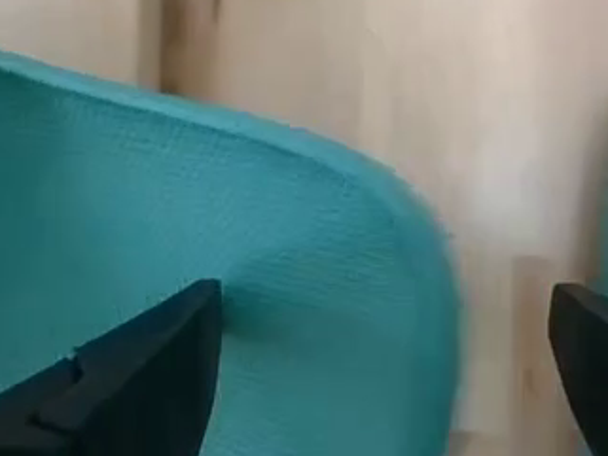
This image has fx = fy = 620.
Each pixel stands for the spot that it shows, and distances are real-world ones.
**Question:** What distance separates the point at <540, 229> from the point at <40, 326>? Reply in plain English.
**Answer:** The distance of the point at <540, 229> from the point at <40, 326> is about 12.9cm.

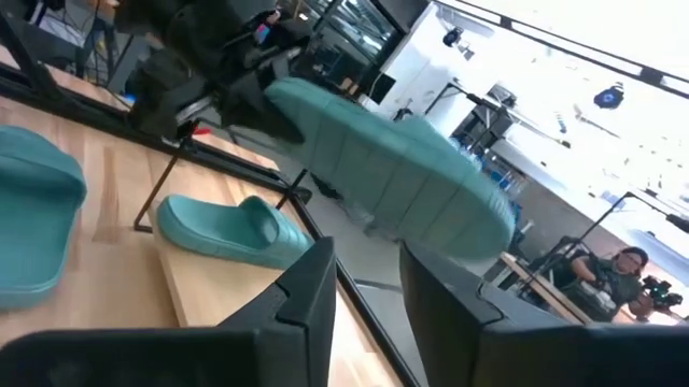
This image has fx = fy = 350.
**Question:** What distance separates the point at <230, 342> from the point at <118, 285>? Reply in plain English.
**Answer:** The distance of the point at <230, 342> from the point at <118, 285> is about 43.2cm.

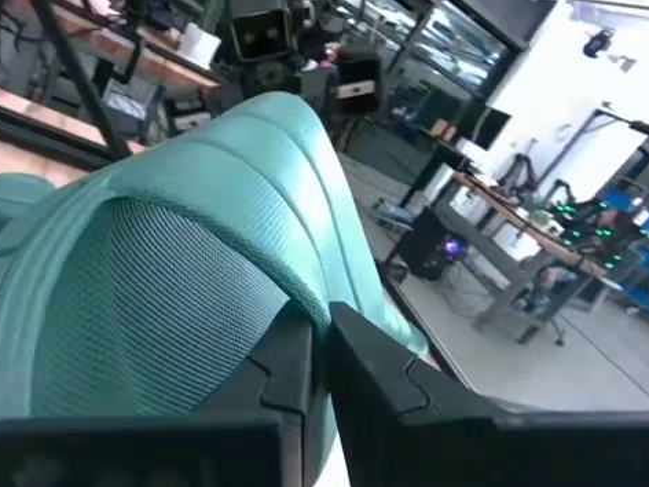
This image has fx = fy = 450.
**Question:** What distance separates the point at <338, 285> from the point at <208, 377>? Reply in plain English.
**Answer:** The distance of the point at <338, 285> from the point at <208, 377> is about 4.8cm.

